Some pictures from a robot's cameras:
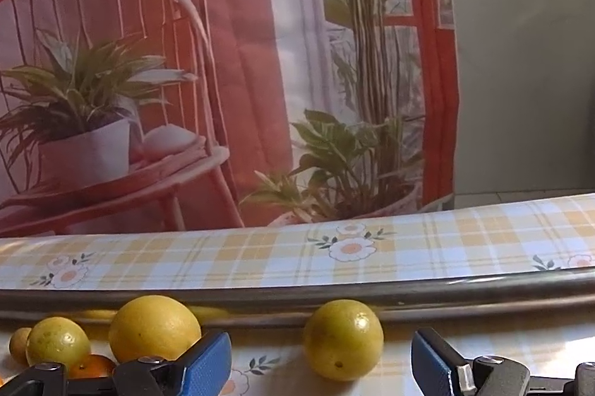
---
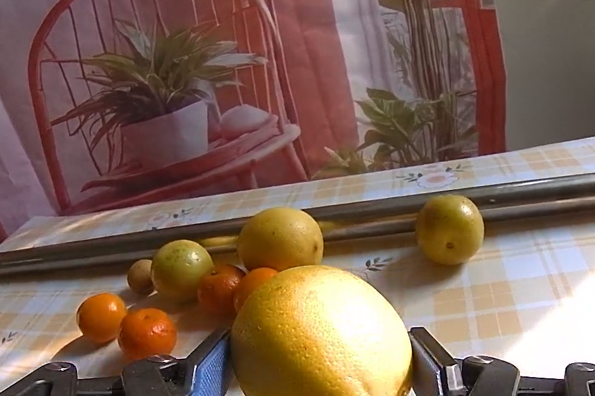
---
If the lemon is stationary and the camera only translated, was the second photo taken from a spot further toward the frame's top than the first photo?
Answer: no
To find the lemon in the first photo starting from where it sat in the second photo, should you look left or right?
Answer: left
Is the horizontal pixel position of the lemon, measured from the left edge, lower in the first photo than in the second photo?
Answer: yes
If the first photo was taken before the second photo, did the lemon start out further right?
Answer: no
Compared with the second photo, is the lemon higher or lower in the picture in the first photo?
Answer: lower
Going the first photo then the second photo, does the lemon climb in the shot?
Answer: yes
